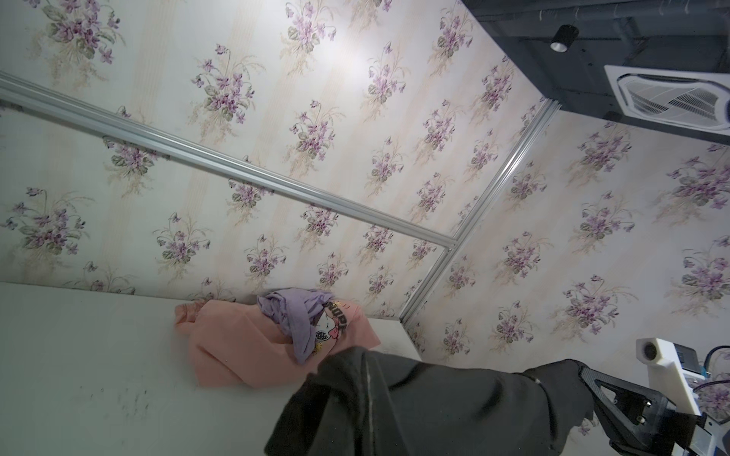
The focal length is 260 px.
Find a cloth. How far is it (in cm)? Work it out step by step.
Position in the image: (292, 306)
Opposite edges: (259, 307), (314, 327)
Apparent size = sqrt((314 - 259)^2 + (327 - 307)^2) = 59 px
Real size ≈ 15.2 cm
Depth = focal length * real size / apparent size = 260 * 15.2 / 59 = 67.0 cm
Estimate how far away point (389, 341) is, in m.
0.95
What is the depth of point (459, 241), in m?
1.01
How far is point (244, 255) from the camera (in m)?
0.74
